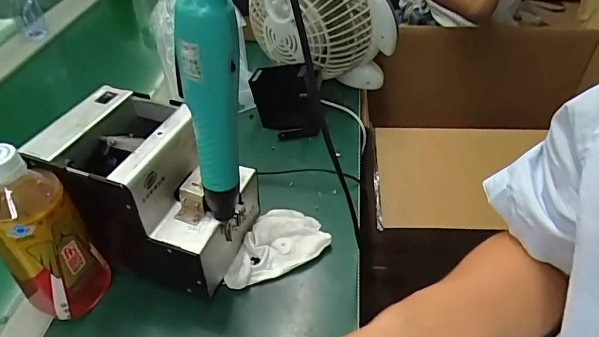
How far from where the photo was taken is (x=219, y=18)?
10.57 inches

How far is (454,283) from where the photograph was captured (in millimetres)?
348

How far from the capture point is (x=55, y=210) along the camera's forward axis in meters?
0.362

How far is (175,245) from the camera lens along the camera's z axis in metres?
0.397

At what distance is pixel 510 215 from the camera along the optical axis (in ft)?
1.221

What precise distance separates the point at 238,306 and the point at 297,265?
75 mm

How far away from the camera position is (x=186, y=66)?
0.285 metres

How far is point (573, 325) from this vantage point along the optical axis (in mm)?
292

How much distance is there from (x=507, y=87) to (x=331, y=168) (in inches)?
22.82

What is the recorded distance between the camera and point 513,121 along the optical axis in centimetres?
95.1

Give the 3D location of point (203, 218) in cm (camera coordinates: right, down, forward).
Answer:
(-9.2, 4.8, 42.0)

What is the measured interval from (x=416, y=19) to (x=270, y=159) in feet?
2.365

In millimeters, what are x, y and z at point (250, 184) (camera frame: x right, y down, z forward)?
(-53, 17, 472)

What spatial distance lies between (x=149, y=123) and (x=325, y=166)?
224 mm

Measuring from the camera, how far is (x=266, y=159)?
1.938 feet

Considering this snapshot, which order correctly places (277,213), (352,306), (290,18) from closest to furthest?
(352,306)
(277,213)
(290,18)

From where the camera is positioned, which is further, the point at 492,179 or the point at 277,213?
the point at 277,213

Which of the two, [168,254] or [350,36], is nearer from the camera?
[168,254]

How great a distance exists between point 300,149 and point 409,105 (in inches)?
13.78

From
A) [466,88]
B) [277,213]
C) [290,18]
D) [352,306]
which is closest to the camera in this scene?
[352,306]

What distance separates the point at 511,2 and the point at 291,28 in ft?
1.931

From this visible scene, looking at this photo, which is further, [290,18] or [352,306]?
[290,18]

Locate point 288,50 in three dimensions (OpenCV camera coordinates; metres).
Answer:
(-0.017, -0.180, 0.664)
